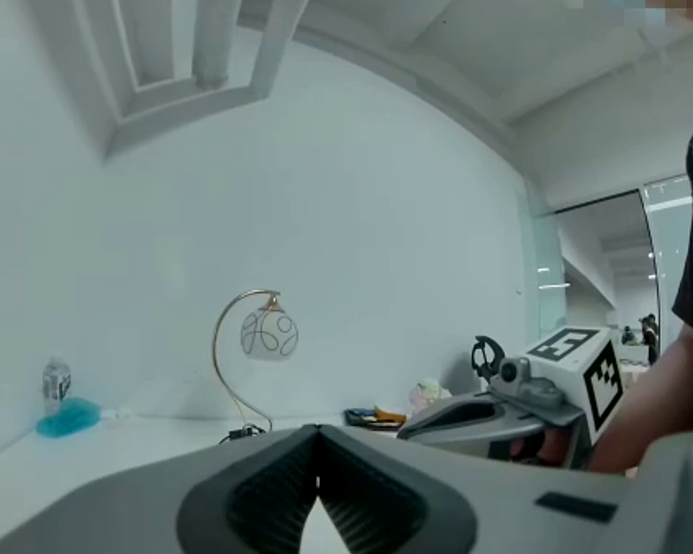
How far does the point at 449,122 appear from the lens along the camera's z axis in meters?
1.487

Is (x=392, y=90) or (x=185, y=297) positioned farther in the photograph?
(x=392, y=90)

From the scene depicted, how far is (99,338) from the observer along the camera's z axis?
499 mm

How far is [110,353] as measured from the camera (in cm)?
51.0

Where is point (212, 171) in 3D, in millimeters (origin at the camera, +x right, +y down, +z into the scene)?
(-445, -372, 741)

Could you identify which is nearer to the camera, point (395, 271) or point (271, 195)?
point (271, 195)

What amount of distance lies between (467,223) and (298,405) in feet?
4.218

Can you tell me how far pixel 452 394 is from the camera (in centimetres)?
115.6

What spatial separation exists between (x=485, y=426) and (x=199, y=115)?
111.8cm

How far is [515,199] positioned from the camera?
70.22 inches

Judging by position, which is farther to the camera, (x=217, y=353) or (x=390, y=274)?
(x=390, y=274)

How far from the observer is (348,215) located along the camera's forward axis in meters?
0.975

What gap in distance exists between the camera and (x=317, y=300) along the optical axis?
86.2cm

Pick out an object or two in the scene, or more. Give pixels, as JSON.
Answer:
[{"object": "lamp", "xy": [271, 331]}]

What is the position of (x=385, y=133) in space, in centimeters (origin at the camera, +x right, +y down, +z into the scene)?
(20.6, -71.0, 115.8)

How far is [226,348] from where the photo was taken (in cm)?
69.1

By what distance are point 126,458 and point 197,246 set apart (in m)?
0.610

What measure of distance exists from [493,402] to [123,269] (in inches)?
34.96
